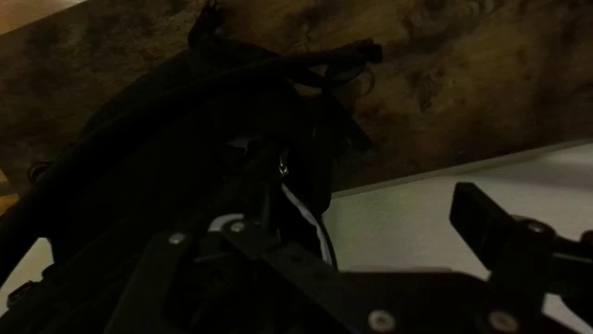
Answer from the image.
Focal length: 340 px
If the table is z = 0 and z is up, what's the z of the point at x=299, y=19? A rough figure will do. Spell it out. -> Zero centimetres
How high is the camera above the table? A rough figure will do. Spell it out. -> Forty-seven centimetres
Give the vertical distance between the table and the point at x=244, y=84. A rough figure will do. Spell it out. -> Thirteen centimetres
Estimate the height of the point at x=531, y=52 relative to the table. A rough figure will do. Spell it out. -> Zero centimetres
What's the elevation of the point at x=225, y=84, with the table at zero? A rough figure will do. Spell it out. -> Fourteen centimetres
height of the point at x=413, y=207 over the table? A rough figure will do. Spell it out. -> Three centimetres
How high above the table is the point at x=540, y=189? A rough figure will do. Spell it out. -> Five centimetres
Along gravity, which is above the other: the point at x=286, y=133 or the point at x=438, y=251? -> The point at x=286, y=133
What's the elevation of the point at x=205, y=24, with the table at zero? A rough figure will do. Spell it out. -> Two centimetres
